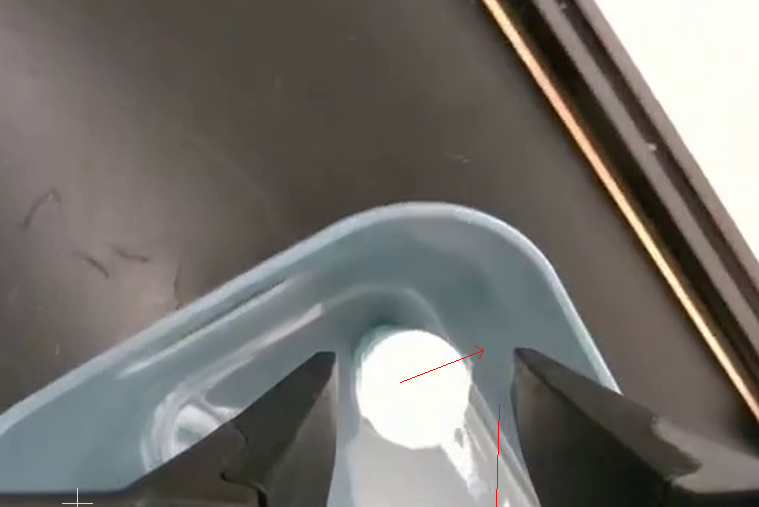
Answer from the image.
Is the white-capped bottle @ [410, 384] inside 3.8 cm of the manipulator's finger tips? yes
